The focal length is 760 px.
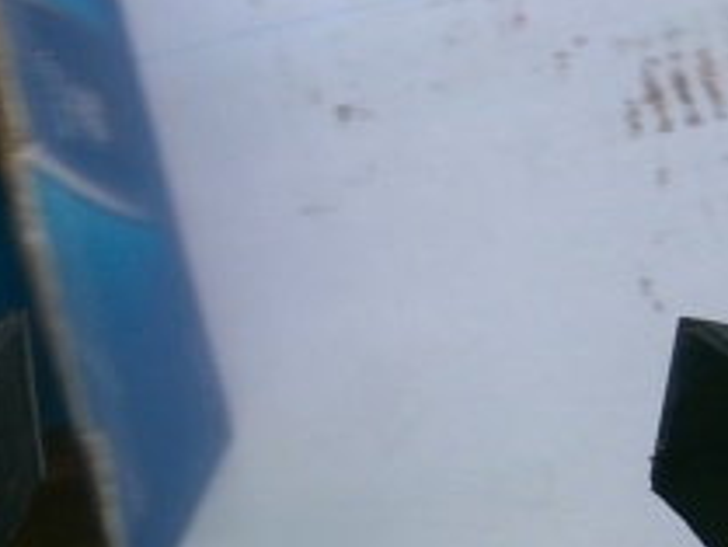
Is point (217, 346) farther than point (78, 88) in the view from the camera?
Yes

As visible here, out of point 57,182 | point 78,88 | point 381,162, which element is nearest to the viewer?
point 57,182

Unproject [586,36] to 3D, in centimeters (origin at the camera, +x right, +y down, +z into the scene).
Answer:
(8.8, -9.5, 32.1)

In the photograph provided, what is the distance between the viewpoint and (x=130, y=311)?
204mm

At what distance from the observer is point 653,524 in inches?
13.31

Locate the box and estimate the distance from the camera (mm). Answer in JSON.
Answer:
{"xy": [106, 283], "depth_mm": 187}

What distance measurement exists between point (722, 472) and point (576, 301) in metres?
0.244

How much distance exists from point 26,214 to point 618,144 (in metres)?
0.249

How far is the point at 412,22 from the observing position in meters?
0.315

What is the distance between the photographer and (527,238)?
325mm

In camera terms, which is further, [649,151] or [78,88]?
[649,151]

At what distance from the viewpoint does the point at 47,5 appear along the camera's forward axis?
7.33 inches

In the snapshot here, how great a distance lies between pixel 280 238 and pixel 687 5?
0.188 m

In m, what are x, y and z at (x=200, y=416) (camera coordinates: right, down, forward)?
(-0.060, 0.052, 0.268)

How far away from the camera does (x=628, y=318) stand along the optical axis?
1.085 ft

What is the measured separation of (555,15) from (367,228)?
11.3 centimetres

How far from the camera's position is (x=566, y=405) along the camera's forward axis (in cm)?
33.1

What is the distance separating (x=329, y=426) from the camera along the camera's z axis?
0.324m
